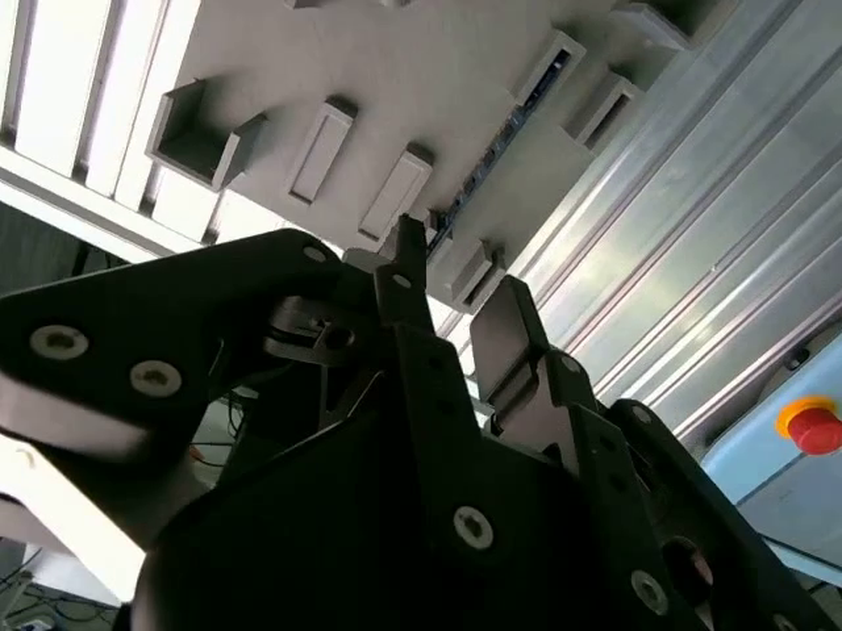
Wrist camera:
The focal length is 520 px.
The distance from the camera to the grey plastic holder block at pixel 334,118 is 263 mm.
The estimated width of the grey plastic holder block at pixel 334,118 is 17 mm.
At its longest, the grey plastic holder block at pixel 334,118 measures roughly 57 mm.
